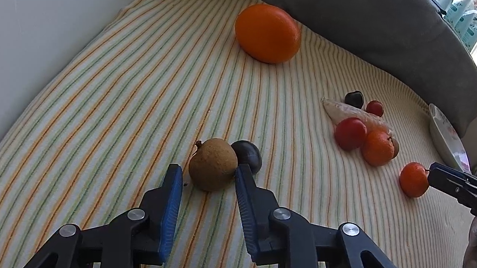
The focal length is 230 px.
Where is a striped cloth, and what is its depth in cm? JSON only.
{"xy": [166, 78], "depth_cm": 18.0}
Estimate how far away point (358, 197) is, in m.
0.152
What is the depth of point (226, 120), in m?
0.168
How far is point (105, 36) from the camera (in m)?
0.186
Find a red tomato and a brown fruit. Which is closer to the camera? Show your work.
Red tomato: at (349, 132), depth ~ 18.4 cm
Brown fruit: at (212, 166), depth ~ 11.4 cm
Comparison: 11.4 < 18.4
Closer to the camera: brown fruit
